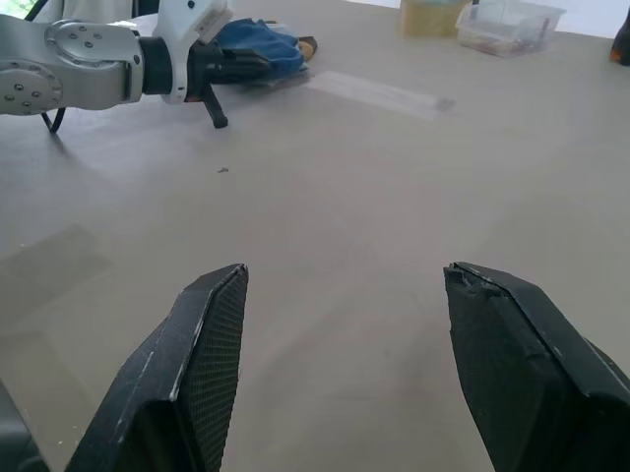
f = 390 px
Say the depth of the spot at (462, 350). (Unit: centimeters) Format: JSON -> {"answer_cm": 8.8}
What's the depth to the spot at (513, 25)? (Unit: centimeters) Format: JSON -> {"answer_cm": 53.9}
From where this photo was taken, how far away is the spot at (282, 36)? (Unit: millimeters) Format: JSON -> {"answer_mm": 498}
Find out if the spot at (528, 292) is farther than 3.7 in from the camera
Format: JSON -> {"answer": false}
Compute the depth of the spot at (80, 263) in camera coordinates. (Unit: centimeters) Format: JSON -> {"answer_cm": 22.9}
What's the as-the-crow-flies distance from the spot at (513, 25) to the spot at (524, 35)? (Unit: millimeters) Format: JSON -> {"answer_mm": 27}
